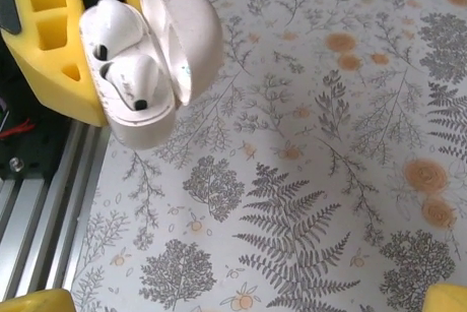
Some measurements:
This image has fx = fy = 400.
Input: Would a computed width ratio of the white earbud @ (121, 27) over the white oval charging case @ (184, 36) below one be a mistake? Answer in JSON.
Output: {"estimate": "no"}
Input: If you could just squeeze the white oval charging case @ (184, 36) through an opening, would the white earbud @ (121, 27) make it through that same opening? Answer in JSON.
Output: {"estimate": "yes"}
